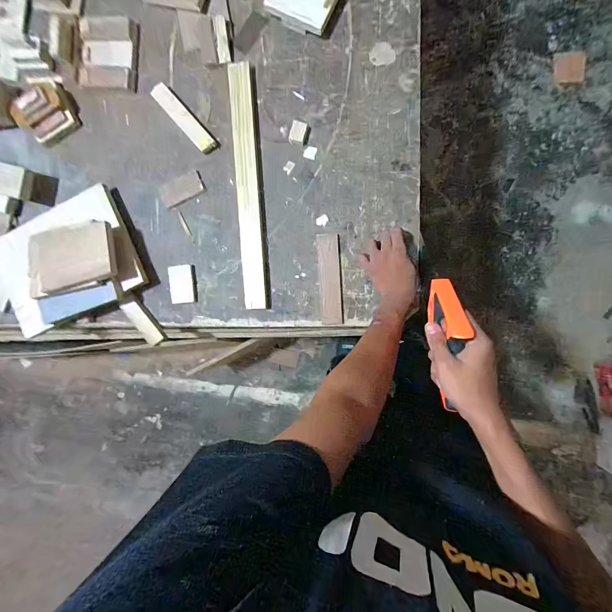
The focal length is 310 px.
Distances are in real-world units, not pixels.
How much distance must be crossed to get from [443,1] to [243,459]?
74.58 inches

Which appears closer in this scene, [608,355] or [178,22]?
[178,22]

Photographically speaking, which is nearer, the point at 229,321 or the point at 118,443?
the point at 229,321

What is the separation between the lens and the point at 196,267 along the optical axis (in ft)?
2.092

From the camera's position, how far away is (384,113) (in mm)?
587

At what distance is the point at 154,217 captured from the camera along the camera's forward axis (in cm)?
63.9

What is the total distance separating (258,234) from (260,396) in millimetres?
1120

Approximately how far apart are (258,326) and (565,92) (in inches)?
69.13

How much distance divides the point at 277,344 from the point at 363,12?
1.190m

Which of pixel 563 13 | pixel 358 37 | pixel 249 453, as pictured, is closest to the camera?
pixel 249 453

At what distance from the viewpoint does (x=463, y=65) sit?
1.361 metres

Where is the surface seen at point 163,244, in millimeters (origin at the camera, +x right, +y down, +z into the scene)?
(-297, -127, 641)

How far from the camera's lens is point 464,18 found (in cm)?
132.8

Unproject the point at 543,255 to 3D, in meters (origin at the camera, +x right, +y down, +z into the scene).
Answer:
(1.059, -0.224, 1.371)

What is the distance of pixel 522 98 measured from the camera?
137.1 centimetres

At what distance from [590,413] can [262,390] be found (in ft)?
4.863

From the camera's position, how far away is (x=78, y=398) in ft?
5.612

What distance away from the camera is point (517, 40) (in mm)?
1340

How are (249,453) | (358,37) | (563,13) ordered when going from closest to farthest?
(249,453)
(358,37)
(563,13)

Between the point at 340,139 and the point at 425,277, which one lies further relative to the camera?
the point at 425,277

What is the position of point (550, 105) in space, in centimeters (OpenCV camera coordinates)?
(108.7, -89.0, 136.7)

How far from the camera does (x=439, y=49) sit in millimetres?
1374

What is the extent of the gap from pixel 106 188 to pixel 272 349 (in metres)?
1.008
